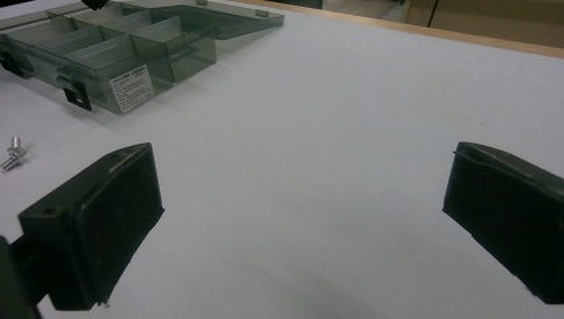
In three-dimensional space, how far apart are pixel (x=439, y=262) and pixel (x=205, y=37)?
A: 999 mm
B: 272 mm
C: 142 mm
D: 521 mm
B
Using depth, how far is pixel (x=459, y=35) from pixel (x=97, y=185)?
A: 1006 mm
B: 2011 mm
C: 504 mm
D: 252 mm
C
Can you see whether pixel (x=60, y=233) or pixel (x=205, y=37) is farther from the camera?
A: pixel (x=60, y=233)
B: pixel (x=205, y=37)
B
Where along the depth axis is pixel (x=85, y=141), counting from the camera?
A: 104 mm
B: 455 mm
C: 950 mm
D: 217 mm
D
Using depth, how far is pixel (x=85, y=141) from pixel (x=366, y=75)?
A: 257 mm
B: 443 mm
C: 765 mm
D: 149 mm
A
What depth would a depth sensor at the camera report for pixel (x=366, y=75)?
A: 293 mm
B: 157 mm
A
